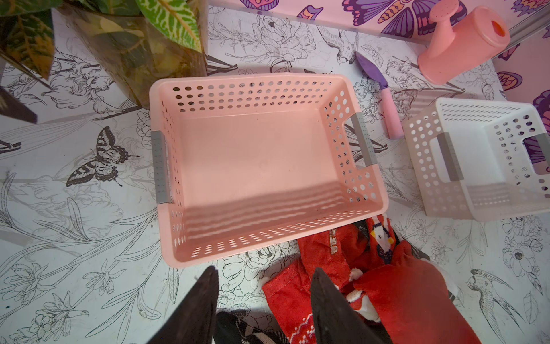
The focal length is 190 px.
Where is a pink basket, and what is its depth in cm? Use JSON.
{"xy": [260, 181], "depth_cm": 31.8}
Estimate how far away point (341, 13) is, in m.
0.465
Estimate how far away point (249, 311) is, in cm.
27.5
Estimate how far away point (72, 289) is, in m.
0.236
